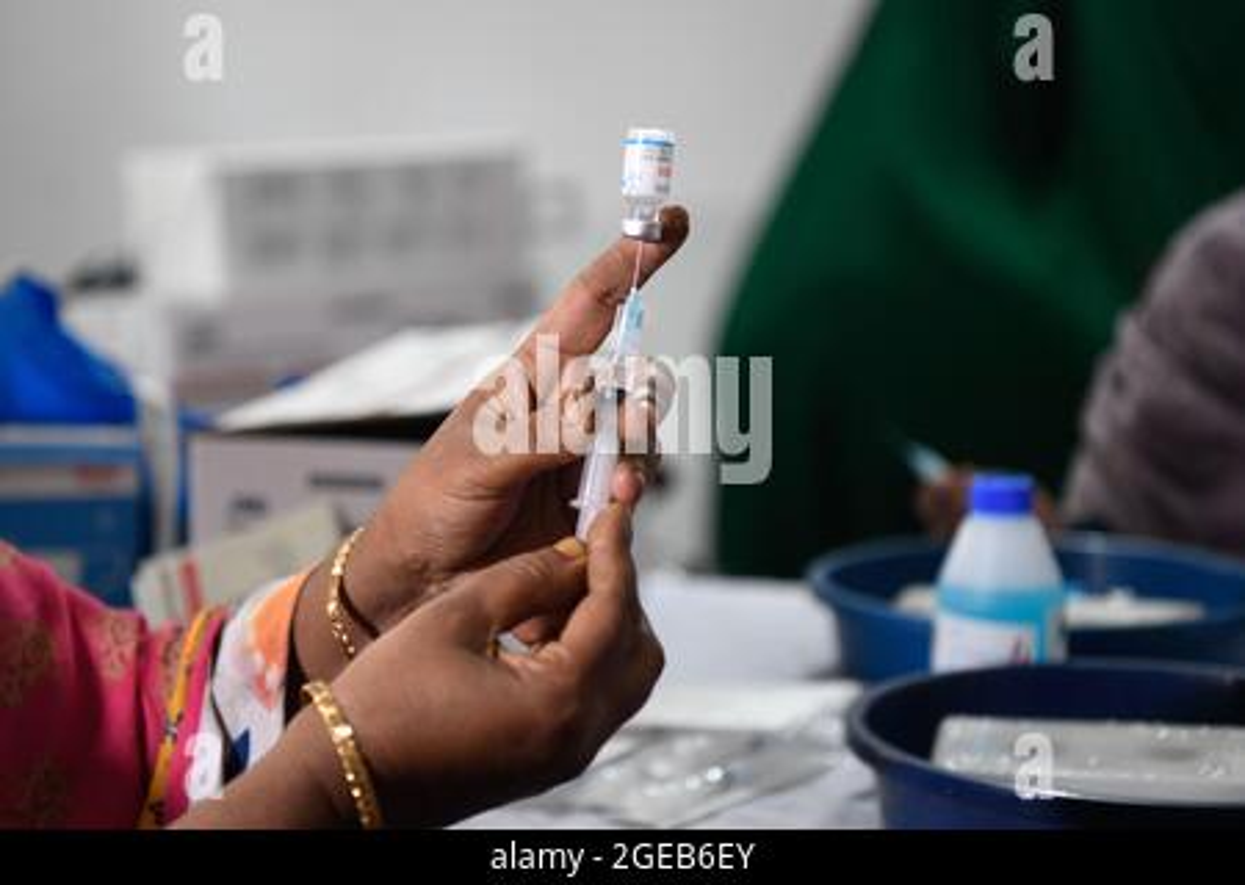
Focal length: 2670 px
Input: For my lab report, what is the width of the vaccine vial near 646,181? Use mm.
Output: It measures about 16 millimeters.
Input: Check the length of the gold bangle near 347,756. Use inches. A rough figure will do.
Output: Best guess, 2 inches.
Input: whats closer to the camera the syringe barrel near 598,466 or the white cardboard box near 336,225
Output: the syringe barrel
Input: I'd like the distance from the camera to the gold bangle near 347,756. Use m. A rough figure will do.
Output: I'd say 0.90 meters.
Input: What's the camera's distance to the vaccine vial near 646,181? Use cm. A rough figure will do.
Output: Around 97 centimeters.
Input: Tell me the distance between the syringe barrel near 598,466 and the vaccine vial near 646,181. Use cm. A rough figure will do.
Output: It's about 11 centimeters.
